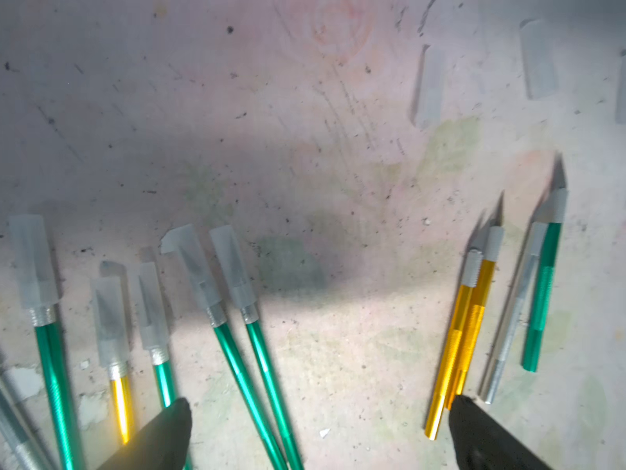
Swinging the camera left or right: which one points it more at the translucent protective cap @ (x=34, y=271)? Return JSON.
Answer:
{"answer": "left"}
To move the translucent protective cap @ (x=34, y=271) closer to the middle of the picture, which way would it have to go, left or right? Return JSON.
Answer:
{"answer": "right"}
